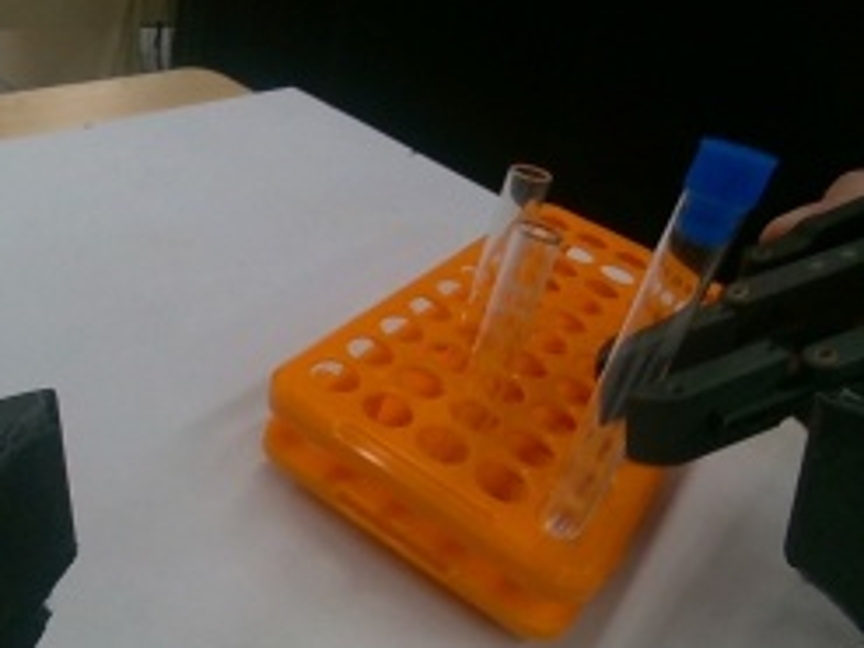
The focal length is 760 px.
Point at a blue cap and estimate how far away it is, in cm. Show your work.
Pixel: (729, 173)
Endpoints: (707, 242), (739, 146)
Span in the image = sqrt((739 - 707)^2 + (242 - 146)^2) = 101 px
True span ≈ 2.1 cm
Distance = focal length * true span / span in the image = 760 * 2.1 / 101 = 15.8 cm
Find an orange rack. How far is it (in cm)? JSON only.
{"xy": [425, 457], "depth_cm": 24.3}
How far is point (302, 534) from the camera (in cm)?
27.2
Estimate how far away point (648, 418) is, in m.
0.18
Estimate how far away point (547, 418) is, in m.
0.28
